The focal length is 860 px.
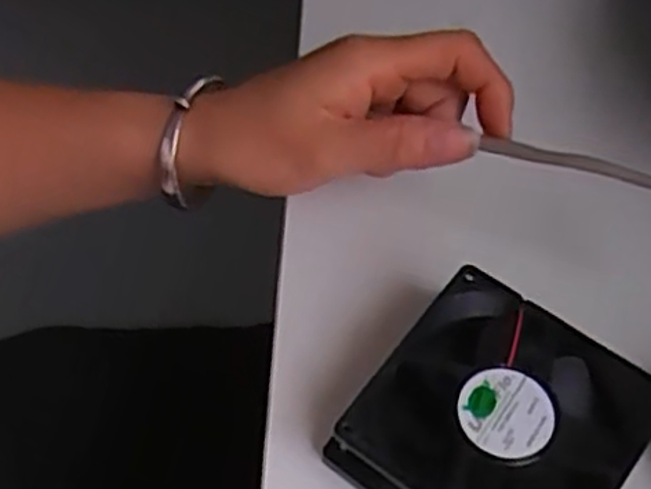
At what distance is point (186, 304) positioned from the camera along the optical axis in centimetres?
62.5

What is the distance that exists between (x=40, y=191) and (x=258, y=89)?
117mm

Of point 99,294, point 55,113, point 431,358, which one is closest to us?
point 431,358

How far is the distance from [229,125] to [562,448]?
17.8 centimetres

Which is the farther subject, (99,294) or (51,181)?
(99,294)

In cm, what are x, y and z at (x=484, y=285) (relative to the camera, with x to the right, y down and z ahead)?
(6.3, 1.6, 35.0)

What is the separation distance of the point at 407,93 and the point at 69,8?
168.3 centimetres

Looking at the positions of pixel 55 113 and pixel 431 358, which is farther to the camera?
pixel 55 113

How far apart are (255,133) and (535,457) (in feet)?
0.535

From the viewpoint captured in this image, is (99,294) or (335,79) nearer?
(335,79)

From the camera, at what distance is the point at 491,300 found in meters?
0.349

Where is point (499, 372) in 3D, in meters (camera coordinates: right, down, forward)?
(0.065, 0.048, 0.330)

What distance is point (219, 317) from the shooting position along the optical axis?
63.3 centimetres

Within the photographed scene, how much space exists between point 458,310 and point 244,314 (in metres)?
0.303

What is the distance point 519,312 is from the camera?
347mm

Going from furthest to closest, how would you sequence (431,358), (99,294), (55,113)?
(99,294)
(55,113)
(431,358)

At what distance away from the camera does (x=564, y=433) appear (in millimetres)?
320

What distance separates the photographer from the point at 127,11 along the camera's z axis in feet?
6.019

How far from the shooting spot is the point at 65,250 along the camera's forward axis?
0.573 metres

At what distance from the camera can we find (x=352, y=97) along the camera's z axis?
1.138 ft

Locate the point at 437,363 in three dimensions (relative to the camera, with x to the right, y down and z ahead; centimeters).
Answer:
(4.3, 4.5, 33.1)

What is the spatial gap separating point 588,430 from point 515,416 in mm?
28

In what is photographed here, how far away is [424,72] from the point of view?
358 mm
